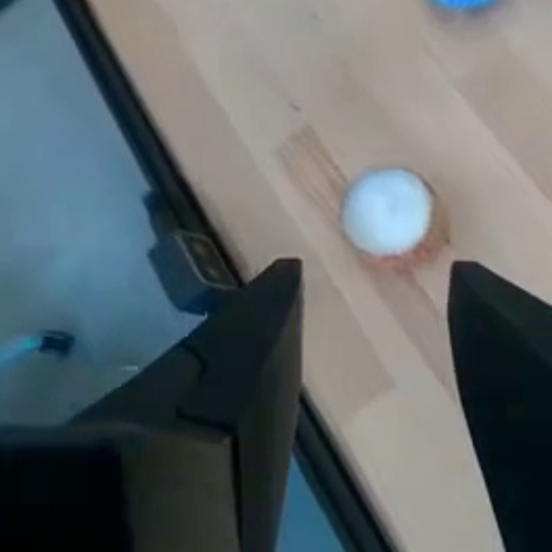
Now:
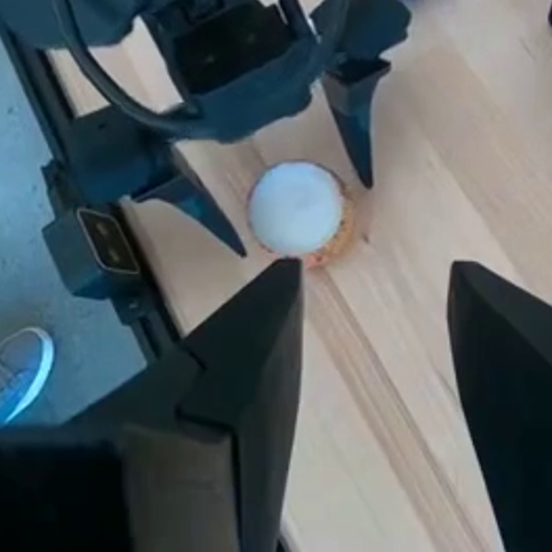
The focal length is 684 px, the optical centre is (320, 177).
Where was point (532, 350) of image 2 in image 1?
on the gripper
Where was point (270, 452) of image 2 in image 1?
on the gripper
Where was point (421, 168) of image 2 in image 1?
[495, 170]
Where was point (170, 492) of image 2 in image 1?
on the gripper
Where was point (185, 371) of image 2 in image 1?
on the gripper
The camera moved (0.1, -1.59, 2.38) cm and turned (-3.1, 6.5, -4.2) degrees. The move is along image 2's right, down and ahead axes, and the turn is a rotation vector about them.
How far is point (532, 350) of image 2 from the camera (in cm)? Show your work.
Match in image 1: it moves with the camera, so can't triangulate
Estimated depth: about 7.4 cm
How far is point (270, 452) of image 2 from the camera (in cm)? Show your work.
Match in image 1: it moves with the camera, so can't triangulate
Estimated depth: about 7.8 cm
